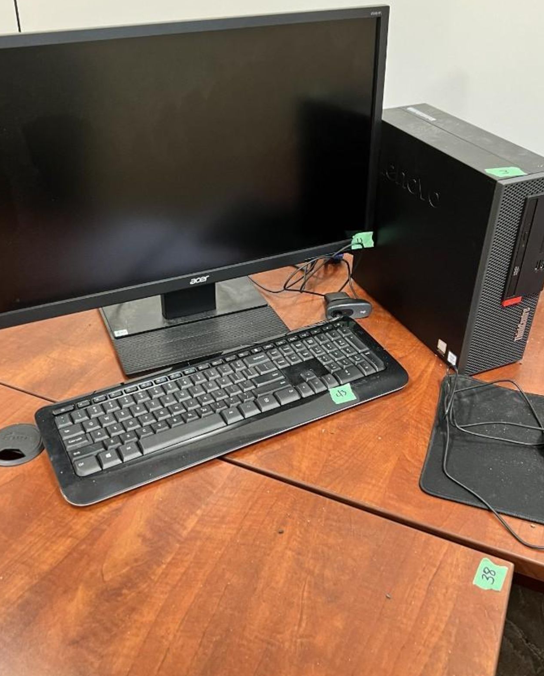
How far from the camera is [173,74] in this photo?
0.85 metres

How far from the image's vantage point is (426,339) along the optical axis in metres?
1.05

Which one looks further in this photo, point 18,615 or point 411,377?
point 411,377

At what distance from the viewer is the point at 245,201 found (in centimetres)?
99

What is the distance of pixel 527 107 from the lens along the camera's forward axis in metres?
1.22

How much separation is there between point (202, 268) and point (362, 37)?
0.40m

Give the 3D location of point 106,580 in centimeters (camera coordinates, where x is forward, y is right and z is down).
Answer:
(69, -18, 26)

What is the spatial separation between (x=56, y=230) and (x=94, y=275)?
0.28 ft

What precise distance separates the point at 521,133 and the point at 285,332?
2.03 ft

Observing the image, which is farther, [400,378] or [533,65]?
[533,65]

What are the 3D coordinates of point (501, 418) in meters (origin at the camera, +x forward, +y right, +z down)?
(0.91, 0.32, 0.11)

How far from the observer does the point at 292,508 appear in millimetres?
777

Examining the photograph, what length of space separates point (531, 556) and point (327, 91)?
68cm

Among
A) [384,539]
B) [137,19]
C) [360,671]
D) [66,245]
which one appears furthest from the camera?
[137,19]

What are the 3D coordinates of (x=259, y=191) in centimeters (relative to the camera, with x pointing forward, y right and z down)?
(99, -2, -22)

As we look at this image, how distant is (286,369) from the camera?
95cm

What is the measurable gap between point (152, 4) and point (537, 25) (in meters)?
0.76

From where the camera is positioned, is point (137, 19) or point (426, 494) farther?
point (137, 19)

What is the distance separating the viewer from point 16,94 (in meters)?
0.77

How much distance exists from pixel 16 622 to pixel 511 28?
3.91 ft

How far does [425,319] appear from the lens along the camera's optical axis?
1045mm

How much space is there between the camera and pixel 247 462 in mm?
837

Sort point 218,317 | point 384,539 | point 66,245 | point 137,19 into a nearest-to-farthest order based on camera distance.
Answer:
point 384,539
point 66,245
point 218,317
point 137,19
